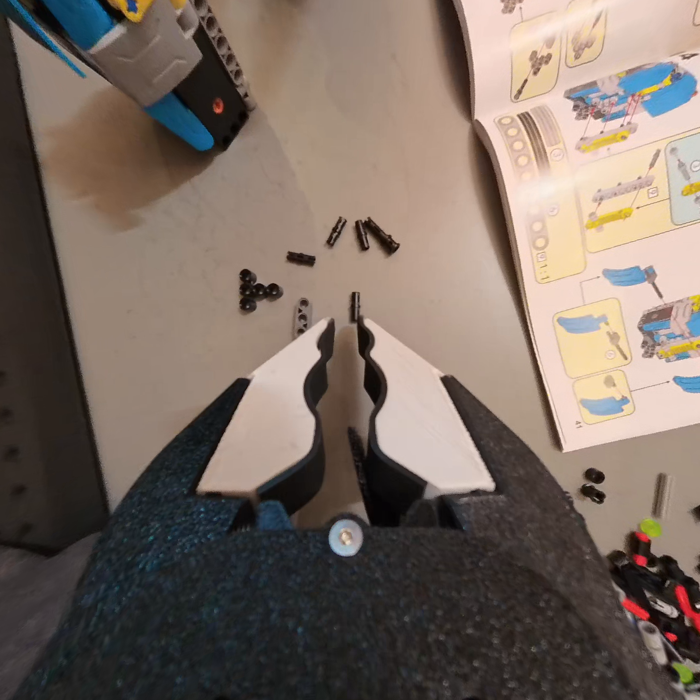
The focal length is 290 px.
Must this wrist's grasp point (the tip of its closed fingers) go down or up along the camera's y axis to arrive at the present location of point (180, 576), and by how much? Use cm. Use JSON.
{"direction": "down", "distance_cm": 5.1}

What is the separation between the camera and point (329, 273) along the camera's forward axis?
16.9cm

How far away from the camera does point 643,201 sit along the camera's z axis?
0.14m

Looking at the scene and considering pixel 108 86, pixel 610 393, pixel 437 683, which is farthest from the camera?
pixel 108 86

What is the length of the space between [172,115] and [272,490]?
0.556 ft

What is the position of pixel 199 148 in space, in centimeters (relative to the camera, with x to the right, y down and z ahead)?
(-8.1, -10.8, 15.8)

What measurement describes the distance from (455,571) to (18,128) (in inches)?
11.72

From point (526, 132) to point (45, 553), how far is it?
1.129ft

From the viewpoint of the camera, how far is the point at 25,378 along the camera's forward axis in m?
0.16

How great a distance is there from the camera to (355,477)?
6.73 inches

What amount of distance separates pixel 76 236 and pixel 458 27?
0.822ft

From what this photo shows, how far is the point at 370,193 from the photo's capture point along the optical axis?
0.545 ft

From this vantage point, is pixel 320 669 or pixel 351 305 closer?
pixel 320 669

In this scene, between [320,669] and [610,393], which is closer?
[320,669]

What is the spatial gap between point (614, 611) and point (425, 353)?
0.414 ft

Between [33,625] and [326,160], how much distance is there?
29.9 cm

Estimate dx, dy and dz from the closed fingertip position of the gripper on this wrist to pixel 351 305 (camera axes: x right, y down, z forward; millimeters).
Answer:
(2, -10, 14)

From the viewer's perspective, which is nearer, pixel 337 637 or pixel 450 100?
pixel 337 637

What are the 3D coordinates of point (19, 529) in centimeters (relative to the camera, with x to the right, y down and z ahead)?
(-18.6, 10.1, 16.6)

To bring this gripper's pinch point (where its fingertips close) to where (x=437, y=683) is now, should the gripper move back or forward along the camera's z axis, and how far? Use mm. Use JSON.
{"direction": "back", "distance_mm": 115}

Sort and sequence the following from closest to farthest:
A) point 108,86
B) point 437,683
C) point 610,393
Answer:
point 437,683 < point 610,393 < point 108,86

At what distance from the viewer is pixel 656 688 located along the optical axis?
0.04 m

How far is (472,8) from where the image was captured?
5.61 inches

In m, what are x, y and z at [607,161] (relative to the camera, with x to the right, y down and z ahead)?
(0.124, -0.091, 0.142)

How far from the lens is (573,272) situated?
151mm

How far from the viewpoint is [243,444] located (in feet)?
0.24

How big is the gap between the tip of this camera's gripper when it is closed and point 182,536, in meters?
0.11
